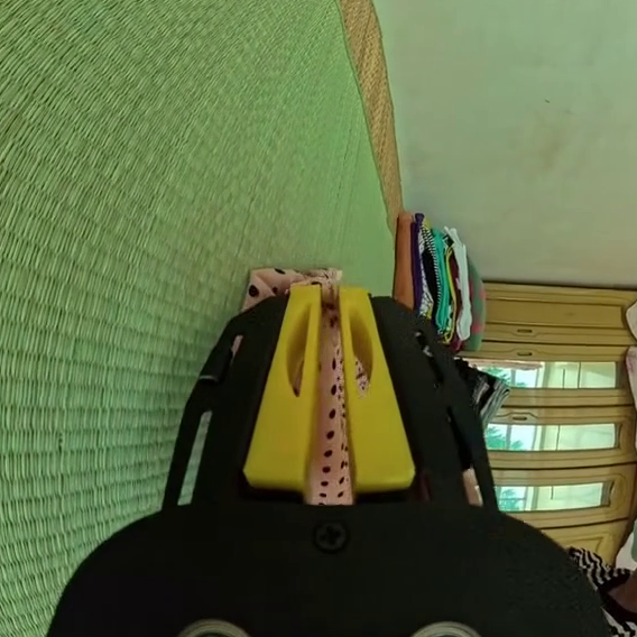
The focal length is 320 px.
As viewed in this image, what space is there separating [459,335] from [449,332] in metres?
0.05

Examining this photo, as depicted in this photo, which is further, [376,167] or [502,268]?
[502,268]

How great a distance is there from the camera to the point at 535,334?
2.35 m

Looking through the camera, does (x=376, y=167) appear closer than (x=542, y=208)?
Yes

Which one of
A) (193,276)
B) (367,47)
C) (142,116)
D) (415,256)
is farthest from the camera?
(415,256)

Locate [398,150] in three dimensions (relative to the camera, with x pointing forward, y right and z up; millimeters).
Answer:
(1238, 350, 731)

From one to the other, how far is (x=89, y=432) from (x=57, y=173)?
123 millimetres

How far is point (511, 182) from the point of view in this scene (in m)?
1.28

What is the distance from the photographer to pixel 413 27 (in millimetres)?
659

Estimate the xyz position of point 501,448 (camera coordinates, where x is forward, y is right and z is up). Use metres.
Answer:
(2.297, 1.540, -1.119)

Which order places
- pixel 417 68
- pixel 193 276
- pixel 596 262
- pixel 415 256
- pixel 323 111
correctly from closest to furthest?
pixel 193 276 < pixel 323 111 < pixel 417 68 < pixel 415 256 < pixel 596 262

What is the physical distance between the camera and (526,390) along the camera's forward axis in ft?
7.58

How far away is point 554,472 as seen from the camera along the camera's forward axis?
210.3 centimetres

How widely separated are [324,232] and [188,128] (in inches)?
11.31

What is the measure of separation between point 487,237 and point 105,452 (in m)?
2.21

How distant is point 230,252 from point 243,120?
0.11 meters

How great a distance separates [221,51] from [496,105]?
115.5cm

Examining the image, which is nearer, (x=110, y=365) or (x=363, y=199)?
(x=110, y=365)

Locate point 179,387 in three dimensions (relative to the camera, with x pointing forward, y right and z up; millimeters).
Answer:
(196, -91, -46)

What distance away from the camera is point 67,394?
11.9 cm

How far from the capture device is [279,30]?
0.802ft

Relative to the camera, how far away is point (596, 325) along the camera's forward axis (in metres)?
2.17

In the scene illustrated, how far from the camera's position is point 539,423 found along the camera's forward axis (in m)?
2.23
